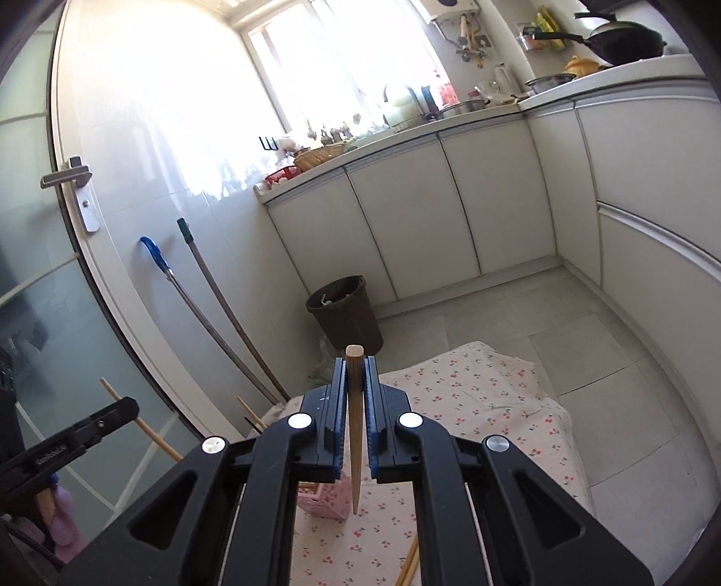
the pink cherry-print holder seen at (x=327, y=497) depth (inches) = 12.0
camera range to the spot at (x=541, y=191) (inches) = 37.5
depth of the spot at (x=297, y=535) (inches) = 12.2
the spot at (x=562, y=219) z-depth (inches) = 35.5
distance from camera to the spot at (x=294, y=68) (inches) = 55.3
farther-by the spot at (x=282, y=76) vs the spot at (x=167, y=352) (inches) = 38.7
